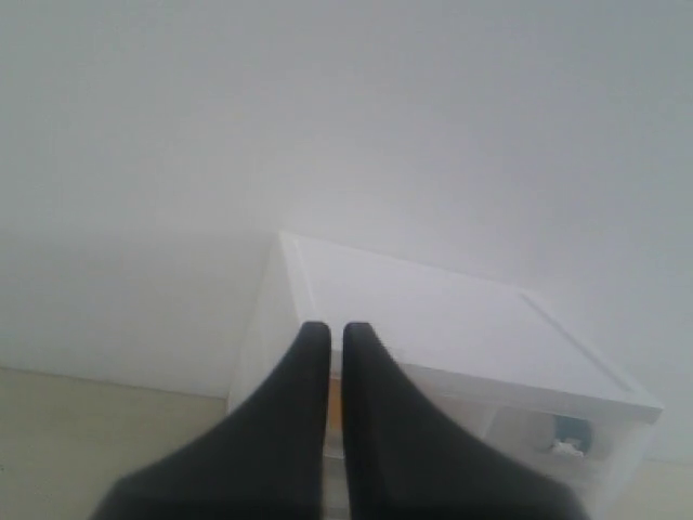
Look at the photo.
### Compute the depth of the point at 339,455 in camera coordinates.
That's 45.8 cm.

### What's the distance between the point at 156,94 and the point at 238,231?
It comes to 16.6 cm.

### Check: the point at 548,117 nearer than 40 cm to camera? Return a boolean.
false

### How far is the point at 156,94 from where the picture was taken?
I'd say 54.3 cm.

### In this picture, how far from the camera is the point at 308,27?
It's about 54.1 cm away.

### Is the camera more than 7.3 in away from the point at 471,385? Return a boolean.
true

